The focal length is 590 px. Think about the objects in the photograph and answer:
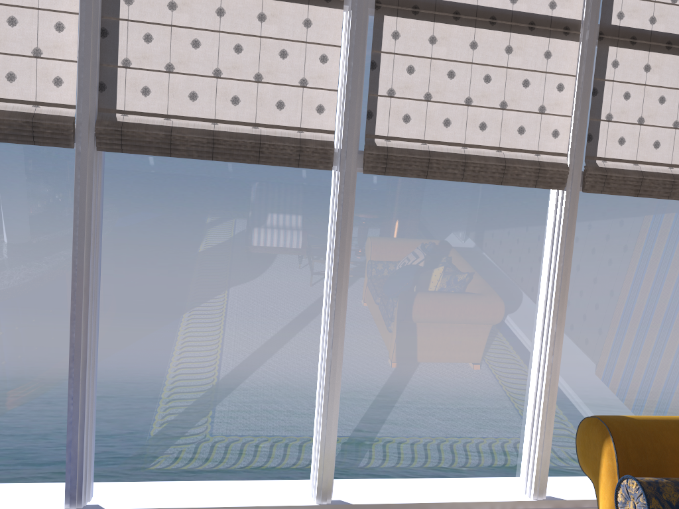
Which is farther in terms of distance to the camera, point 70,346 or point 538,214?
point 538,214

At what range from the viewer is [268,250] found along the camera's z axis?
2535cm

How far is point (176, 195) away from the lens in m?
24.9

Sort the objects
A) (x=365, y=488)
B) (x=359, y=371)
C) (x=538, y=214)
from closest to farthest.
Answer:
1. (x=365, y=488)
2. (x=359, y=371)
3. (x=538, y=214)

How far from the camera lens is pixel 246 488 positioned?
6.79m

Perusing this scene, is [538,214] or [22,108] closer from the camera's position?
[22,108]

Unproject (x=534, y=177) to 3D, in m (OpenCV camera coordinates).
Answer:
(1.18, -0.54, 3.79)

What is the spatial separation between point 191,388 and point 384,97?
21966 millimetres

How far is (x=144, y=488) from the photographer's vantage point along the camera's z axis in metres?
5.72

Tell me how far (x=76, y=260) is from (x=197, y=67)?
1308 mm

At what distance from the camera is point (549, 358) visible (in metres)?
3.97

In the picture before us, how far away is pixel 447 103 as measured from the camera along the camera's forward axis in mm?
3673

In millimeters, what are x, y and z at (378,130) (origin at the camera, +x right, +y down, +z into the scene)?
(160, -803, 3615)

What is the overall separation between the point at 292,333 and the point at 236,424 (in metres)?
4.32

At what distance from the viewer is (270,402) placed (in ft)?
80.5

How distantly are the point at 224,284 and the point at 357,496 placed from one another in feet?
57.1

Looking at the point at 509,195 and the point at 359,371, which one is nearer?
the point at 359,371

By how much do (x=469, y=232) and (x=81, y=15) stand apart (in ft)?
81.5

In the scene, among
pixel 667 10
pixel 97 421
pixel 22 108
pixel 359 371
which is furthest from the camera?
pixel 359 371

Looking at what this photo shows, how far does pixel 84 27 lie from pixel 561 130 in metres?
2.93

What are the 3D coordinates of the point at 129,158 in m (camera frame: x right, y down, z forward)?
(-9.33, -4.28, 24.65)

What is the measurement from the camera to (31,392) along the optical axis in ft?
71.0

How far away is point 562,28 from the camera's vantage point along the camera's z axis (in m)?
3.76
